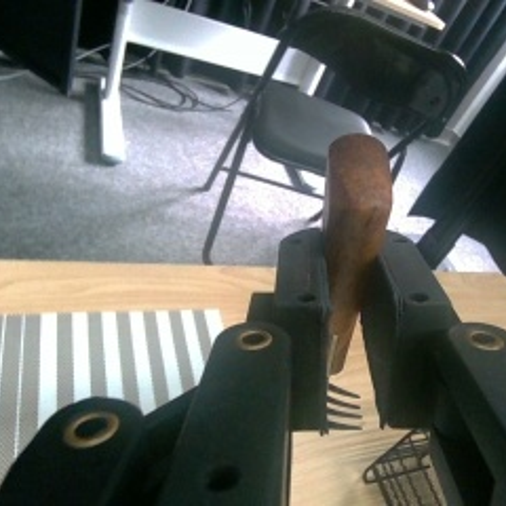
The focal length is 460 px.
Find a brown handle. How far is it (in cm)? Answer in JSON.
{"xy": [357, 226], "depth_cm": 8.6}
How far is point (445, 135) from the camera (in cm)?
287.2
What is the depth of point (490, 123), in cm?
143.9
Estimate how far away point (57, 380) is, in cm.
33.3
